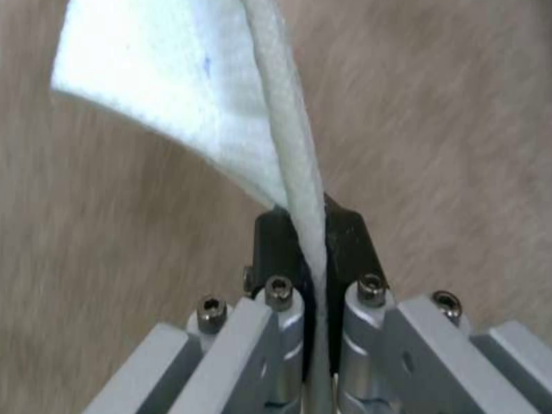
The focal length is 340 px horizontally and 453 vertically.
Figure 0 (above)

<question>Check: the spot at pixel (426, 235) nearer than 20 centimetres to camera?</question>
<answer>no</answer>
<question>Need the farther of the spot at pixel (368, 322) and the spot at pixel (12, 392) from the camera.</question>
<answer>the spot at pixel (12, 392)</answer>
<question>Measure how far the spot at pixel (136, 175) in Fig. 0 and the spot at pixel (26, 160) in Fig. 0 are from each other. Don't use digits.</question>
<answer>seven centimetres</answer>
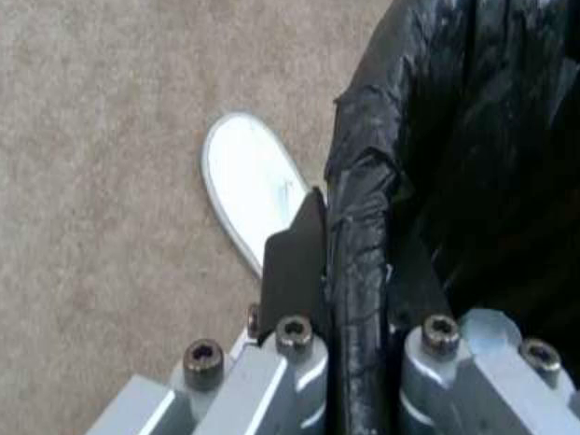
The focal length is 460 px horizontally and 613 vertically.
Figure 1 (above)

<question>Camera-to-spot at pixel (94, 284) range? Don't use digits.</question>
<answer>forty-six centimetres</answer>
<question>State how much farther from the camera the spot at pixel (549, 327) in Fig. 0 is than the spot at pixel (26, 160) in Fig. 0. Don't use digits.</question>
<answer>six centimetres</answer>
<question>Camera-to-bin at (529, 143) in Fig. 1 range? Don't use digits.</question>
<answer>sixteen centimetres</answer>
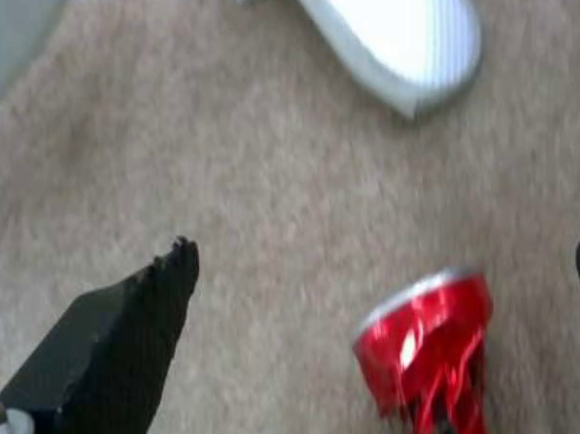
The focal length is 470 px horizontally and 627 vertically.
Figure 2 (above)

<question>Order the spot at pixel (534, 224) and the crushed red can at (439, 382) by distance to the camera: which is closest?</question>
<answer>the crushed red can at (439, 382)</answer>
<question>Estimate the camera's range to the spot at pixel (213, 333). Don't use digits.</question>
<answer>twenty-three centimetres</answer>
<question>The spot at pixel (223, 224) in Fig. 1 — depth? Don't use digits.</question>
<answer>fifty-one centimetres</answer>
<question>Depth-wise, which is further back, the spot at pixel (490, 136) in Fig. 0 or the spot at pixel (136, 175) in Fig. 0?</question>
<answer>the spot at pixel (490, 136) in Fig. 0</answer>
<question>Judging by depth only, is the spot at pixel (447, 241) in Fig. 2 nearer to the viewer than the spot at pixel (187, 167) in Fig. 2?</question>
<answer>yes</answer>
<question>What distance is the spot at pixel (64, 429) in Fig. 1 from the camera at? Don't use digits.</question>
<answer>forty centimetres</answer>
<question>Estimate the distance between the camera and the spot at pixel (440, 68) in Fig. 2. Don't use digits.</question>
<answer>twenty-two centimetres</answer>
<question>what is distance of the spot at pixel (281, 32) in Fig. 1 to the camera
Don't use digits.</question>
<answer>sixty-eight centimetres</answer>
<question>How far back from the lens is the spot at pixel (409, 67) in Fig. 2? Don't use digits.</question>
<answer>twenty-two centimetres</answer>
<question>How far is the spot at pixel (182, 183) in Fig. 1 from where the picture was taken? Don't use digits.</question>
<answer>fifty-three centimetres</answer>
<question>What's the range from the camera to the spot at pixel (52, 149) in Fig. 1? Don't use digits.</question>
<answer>fifty-two centimetres</answer>
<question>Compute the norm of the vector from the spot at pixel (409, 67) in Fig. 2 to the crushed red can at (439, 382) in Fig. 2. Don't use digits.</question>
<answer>thirteen centimetres</answer>
